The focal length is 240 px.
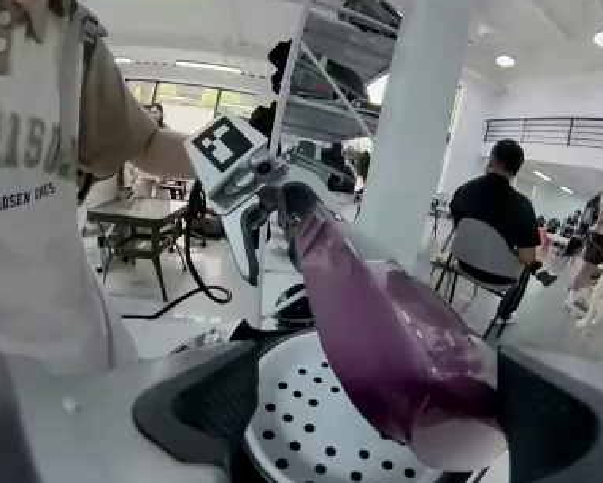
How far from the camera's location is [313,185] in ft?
0.98

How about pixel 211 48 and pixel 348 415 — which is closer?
pixel 348 415

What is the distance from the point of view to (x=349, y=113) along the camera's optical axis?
3.350ft

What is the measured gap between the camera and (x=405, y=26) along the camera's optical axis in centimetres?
75.6

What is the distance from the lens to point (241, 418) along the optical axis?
7.8 centimetres

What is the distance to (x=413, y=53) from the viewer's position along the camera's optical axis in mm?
707

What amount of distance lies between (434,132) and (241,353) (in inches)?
40.64

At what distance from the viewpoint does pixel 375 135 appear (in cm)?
100.2

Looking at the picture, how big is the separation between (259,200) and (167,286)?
6.902 ft

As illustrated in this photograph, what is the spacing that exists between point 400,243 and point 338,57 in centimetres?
120.3

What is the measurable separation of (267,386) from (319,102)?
1069mm

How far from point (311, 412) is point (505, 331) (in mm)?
1935

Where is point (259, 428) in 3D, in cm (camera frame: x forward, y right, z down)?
(22.3, -5.4, 19.2)

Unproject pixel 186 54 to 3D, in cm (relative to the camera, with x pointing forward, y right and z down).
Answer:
(370.3, -230.6, -327.1)

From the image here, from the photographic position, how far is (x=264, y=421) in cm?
23.3

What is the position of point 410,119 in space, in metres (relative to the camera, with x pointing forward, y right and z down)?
(0.791, 0.399, -0.478)

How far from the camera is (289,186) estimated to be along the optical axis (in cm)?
30.2

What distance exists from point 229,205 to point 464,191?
1.26 metres

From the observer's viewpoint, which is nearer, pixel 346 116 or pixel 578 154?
pixel 346 116

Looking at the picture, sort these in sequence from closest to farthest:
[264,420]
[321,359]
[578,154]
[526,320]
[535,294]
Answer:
[264,420], [321,359], [526,320], [535,294], [578,154]

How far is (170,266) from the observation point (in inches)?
93.43

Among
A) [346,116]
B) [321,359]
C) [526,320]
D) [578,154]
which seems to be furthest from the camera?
[578,154]

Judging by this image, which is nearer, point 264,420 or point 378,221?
point 264,420
